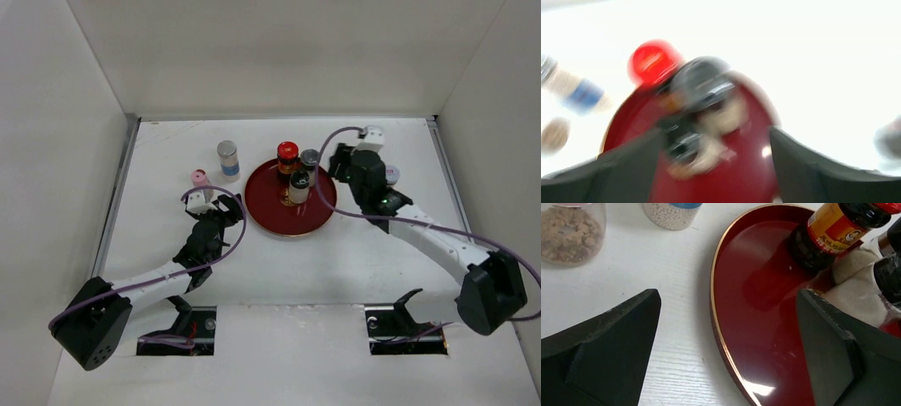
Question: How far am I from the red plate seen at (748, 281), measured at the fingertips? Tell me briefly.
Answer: I'd put it at 191 mm.

